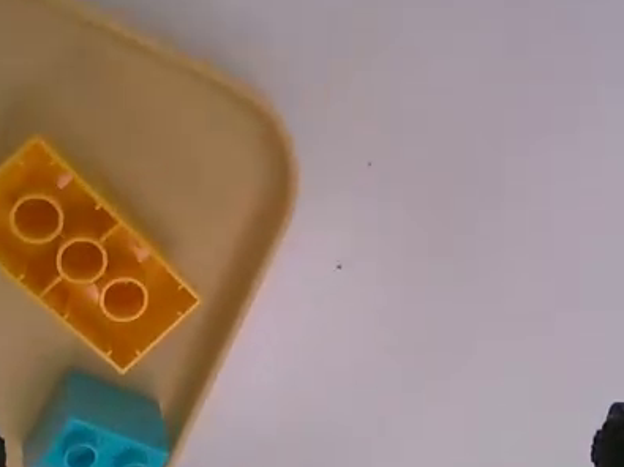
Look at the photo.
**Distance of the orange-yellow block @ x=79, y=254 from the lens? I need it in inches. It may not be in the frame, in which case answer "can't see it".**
About 6.6 inches.

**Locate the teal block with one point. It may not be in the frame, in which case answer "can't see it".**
x=100, y=434

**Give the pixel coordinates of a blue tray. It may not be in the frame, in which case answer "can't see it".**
can't see it

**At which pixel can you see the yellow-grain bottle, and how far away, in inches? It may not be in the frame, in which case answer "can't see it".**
can't see it

